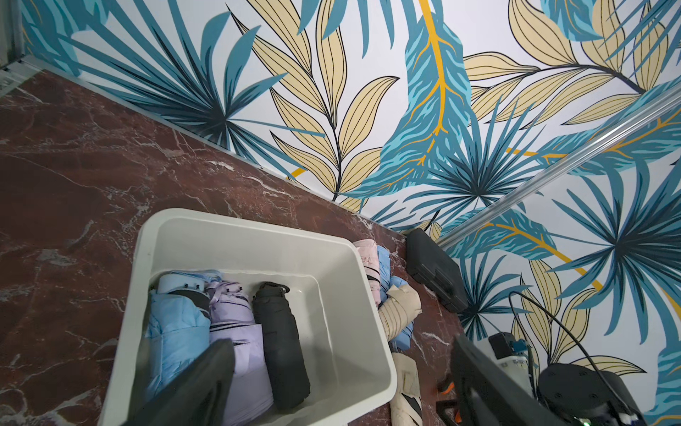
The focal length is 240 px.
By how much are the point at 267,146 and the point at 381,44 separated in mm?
325

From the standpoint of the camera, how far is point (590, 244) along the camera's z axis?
66.4cm

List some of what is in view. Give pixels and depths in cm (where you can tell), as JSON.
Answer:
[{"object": "black umbrella", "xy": [279, 339], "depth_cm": 34.4}, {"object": "light blue umbrella", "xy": [173, 331], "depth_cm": 26.1}, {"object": "lilac umbrella", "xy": [236, 331]}]

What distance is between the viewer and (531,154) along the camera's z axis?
0.737 metres

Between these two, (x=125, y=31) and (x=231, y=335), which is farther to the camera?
(x=125, y=31)

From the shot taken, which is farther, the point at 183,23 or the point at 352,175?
the point at 352,175

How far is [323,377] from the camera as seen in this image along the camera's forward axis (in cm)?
38.5

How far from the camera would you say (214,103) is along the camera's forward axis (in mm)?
498

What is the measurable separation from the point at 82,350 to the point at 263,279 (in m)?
0.209

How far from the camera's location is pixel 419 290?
75.7 centimetres

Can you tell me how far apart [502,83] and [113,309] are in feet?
2.674

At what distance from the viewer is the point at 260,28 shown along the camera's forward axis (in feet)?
1.385

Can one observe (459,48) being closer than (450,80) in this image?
Yes

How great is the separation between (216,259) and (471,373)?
12.92 inches

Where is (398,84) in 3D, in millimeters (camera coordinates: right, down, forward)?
(130, -266, 531)

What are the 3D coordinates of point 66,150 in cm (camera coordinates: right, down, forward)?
(-39.6, -8.4, 34.4)

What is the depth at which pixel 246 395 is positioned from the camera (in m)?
0.286

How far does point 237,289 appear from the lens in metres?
0.357
